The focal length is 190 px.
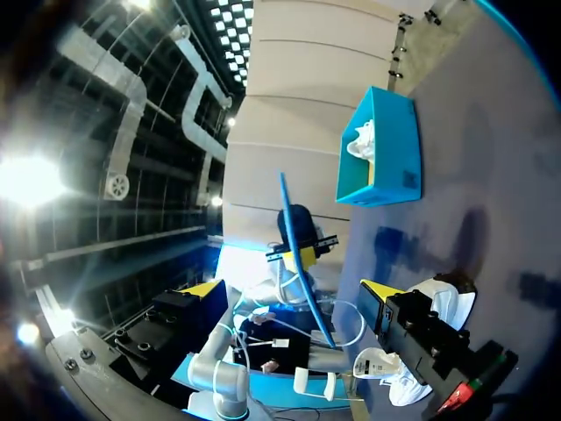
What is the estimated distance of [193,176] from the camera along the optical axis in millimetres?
4744

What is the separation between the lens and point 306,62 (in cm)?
162.4

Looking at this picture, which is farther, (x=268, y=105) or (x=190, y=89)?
(x=190, y=89)

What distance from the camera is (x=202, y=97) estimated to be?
395.4 cm

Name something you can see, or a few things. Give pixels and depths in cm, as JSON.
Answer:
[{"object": "insole", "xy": [378, 363], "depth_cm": 21.8}]

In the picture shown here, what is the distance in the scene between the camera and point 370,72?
1.620 meters

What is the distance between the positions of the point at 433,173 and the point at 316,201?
5.329 ft

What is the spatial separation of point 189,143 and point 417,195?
5242mm

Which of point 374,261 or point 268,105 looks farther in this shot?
point 268,105

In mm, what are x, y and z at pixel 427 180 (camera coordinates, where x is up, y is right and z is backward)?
(85, 320, -351)

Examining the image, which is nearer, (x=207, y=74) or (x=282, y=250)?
(x=282, y=250)

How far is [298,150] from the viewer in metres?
1.802

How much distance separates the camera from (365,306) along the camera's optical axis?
0.325 feet

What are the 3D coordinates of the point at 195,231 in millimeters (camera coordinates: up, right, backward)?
(-476, -3031, -5176)

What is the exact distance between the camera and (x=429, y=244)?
32.2 centimetres

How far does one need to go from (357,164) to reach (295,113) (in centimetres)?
150.8

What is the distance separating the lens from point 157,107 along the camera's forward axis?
2734mm

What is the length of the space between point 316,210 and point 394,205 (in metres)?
1.467
